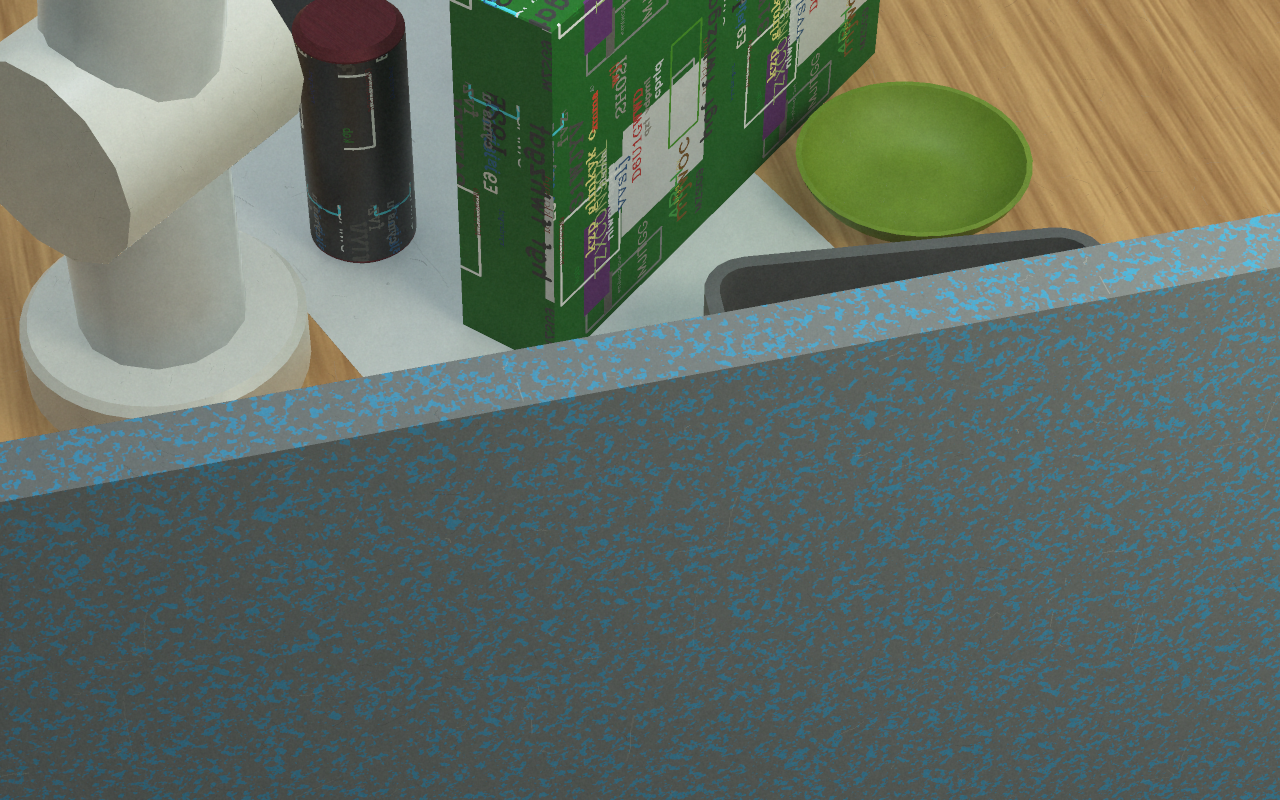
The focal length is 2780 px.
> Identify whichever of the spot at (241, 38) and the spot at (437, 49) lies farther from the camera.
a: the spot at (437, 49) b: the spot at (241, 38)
a
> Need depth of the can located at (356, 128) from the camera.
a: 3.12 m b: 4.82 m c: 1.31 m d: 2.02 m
c
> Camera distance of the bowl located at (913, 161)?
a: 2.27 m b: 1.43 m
b
